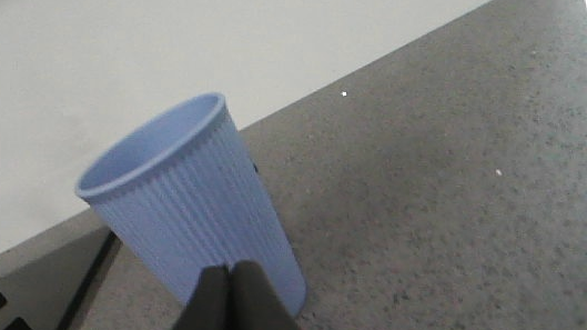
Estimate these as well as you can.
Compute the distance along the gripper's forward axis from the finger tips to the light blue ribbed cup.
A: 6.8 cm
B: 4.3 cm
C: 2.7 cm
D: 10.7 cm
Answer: D
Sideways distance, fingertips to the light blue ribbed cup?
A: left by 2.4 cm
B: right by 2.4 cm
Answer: A
